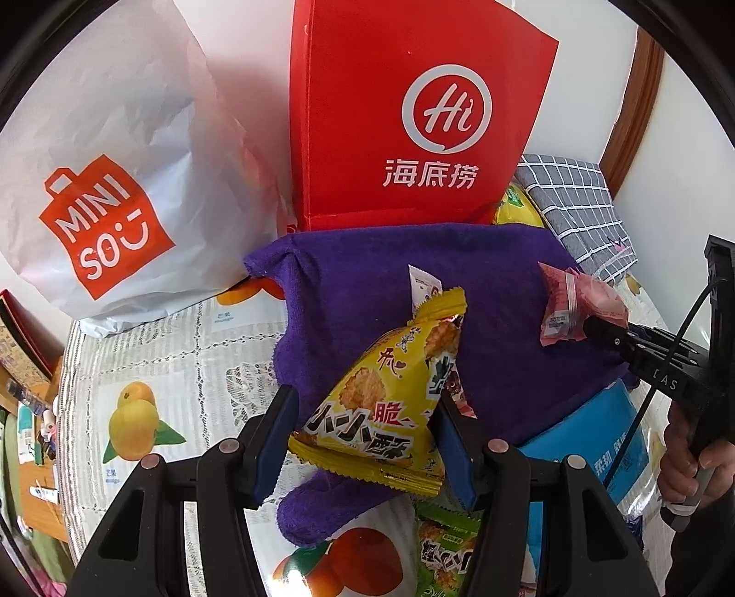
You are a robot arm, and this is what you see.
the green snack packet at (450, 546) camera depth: 10.9 cm.
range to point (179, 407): 16.8 cm.
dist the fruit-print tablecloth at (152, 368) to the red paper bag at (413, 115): 28.5 cm.
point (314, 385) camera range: 15.7 cm.
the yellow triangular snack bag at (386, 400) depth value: 9.1 cm.
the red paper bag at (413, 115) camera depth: 16.9 cm.
